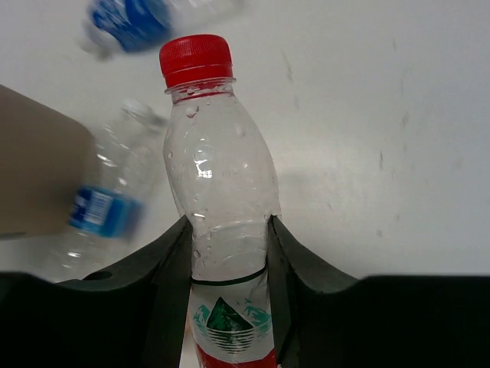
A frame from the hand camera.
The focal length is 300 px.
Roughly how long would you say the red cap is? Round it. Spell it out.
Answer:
Three centimetres
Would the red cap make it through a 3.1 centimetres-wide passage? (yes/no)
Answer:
Yes
